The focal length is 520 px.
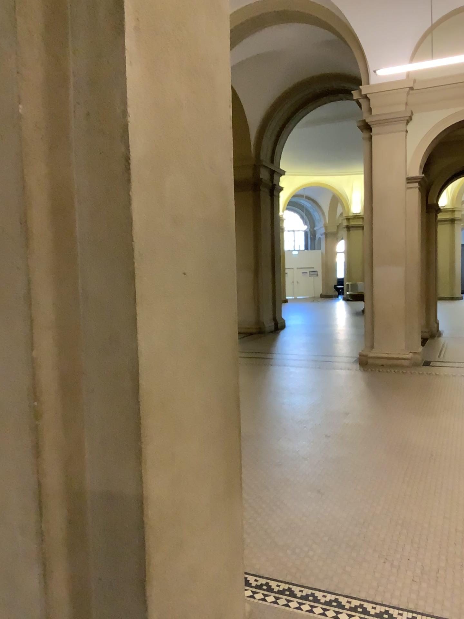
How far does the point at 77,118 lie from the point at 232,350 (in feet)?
3.04

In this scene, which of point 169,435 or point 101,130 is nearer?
point 101,130

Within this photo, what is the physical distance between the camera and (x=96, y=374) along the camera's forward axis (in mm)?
1416

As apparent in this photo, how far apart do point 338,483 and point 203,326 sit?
2741mm

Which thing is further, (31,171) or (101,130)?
(101,130)

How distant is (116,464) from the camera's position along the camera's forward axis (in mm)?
1401

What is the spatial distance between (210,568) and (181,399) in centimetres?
64

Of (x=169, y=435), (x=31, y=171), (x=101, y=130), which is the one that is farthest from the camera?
(x=169, y=435)

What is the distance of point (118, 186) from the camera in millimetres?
1348

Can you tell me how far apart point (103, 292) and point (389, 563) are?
2.42 m

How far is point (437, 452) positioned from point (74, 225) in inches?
163

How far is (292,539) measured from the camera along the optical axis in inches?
123

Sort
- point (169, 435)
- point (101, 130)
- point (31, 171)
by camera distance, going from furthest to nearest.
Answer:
point (169, 435), point (101, 130), point (31, 171)

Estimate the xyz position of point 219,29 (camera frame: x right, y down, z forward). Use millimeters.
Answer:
(-37, -923, 1750)

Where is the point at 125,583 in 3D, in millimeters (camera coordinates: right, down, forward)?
(-292, 776, 1439)

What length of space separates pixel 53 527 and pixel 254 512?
94.4 inches

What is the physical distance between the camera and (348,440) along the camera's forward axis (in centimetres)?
484

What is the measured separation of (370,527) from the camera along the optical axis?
10.8ft

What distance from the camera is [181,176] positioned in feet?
5.17

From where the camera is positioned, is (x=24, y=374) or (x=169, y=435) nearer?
(x=24, y=374)

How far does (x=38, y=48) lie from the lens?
1269mm

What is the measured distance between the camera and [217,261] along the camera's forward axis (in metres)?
1.77

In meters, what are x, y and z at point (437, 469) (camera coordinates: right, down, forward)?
(1.67, 1.35, 4.20)
